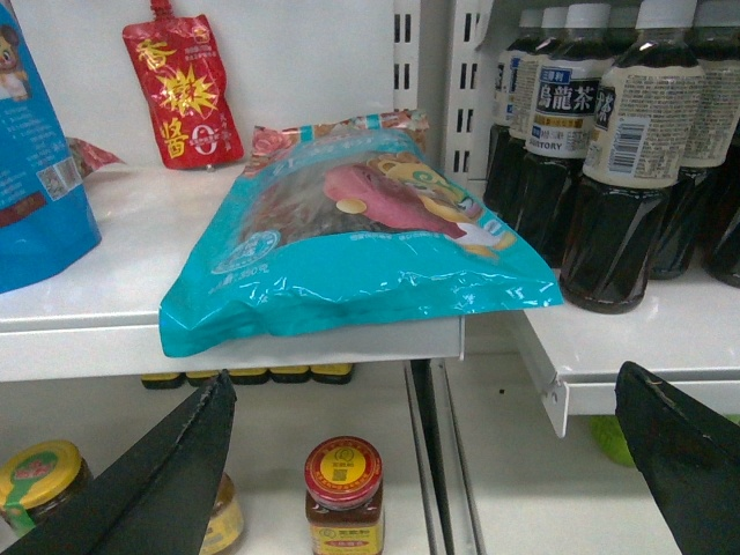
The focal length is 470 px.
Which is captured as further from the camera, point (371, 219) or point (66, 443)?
point (66, 443)

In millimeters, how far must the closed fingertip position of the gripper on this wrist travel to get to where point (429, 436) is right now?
542

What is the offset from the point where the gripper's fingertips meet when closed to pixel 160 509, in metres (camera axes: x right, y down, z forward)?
(-0.043, 0.011, -0.029)

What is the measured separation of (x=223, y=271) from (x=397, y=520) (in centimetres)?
35.8

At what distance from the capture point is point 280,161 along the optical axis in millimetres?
458

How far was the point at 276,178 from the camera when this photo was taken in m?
0.397

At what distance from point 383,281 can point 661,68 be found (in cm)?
22.0

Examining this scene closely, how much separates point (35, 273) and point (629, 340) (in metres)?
0.408

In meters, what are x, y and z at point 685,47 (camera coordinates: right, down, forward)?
(0.189, -0.152, 0.287)

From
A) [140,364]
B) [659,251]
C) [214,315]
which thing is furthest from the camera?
[659,251]

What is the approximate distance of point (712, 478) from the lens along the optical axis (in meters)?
0.076

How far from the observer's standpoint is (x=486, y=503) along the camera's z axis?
500mm

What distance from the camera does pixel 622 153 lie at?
30.5 centimetres

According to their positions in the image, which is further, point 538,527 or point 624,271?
point 538,527

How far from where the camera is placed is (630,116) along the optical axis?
294mm

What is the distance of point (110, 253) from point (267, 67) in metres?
0.284

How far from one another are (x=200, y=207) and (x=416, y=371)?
40.1 centimetres

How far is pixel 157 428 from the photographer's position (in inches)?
3.16

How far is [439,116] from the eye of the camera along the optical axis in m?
0.571

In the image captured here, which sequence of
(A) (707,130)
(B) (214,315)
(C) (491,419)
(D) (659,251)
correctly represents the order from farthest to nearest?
(C) (491,419) > (D) (659,251) > (A) (707,130) > (B) (214,315)

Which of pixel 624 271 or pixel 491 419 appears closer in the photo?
pixel 624 271

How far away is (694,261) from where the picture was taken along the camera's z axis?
0.428 m

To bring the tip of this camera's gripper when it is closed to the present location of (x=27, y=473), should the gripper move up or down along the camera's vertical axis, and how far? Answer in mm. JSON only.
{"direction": "down", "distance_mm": 134}

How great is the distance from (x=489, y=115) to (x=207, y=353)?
447mm

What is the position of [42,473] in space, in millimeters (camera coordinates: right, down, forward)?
(-291, 157, 398)

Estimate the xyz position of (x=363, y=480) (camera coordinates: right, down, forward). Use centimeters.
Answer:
(-1.5, 16.7, 41.0)

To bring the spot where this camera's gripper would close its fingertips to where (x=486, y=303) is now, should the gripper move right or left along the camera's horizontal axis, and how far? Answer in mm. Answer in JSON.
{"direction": "right", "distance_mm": 44}
